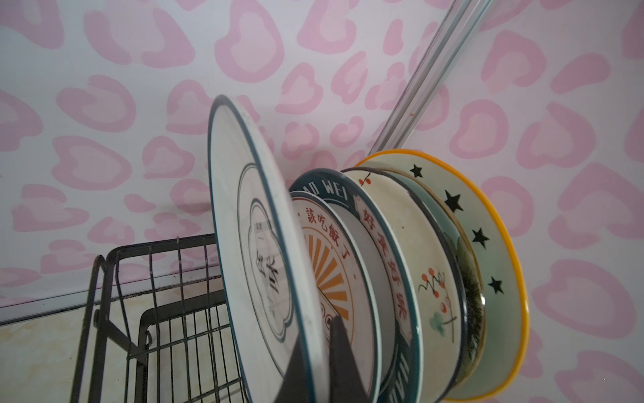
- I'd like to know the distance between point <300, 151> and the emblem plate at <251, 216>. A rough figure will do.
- 223 mm
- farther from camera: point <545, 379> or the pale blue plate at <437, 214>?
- point <545, 379>
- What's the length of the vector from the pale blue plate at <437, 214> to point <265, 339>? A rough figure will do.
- 152 mm
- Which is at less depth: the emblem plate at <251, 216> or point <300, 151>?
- the emblem plate at <251, 216>
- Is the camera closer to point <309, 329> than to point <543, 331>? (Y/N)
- Y
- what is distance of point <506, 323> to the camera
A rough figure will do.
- 150 mm
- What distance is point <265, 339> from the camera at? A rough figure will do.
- 166 mm
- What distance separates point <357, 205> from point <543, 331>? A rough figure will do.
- 287 mm
